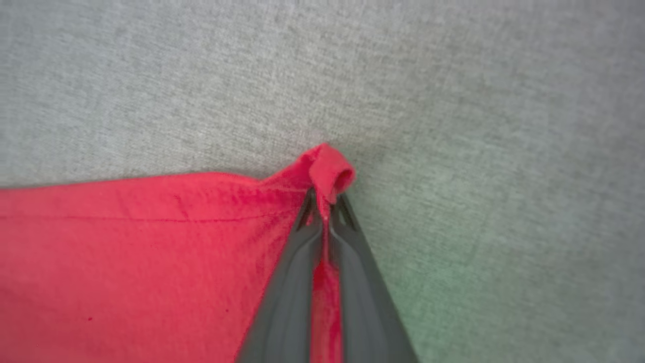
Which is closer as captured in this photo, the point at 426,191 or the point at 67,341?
the point at 426,191

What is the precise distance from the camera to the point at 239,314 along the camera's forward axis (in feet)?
0.327

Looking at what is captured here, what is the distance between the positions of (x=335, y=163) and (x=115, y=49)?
0.318 feet

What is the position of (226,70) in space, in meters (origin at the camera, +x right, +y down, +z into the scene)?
(-0.035, -0.039, 0.089)

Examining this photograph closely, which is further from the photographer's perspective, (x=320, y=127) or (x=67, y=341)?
(x=67, y=341)

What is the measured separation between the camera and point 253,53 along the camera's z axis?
3.46 inches

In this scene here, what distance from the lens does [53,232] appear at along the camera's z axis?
10.3cm

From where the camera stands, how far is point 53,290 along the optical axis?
108 millimetres

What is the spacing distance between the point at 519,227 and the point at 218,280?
4.59 inches

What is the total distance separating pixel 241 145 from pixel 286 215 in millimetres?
31

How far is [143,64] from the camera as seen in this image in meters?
0.092

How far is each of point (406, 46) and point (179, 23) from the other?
83mm

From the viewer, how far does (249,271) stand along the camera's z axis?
96mm

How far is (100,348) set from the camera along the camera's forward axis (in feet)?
0.361

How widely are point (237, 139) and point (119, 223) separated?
0.205 ft

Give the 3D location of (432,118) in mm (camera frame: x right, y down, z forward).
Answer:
(38, -21, 85)

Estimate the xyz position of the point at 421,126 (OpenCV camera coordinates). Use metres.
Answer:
(0.035, -0.018, 0.086)

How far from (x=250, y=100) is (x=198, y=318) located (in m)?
0.092

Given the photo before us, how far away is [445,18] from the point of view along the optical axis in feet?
0.268

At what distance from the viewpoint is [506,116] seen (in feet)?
0.274

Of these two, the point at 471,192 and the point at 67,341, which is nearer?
the point at 471,192
